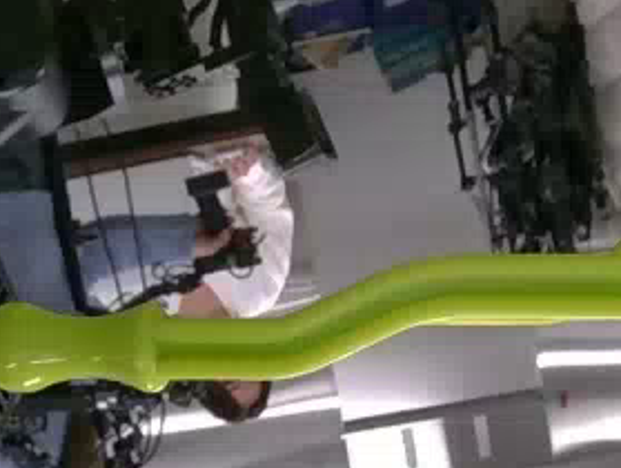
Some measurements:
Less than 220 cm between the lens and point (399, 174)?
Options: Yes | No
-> No
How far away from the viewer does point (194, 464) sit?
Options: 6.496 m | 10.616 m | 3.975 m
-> 3.975 m
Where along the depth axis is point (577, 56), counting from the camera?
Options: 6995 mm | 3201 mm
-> 3201 mm
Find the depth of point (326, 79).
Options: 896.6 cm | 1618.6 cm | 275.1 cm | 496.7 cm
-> 496.7 cm
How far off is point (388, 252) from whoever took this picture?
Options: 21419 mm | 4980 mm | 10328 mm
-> 4980 mm
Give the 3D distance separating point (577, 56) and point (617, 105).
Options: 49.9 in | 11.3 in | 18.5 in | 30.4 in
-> 11.3 in
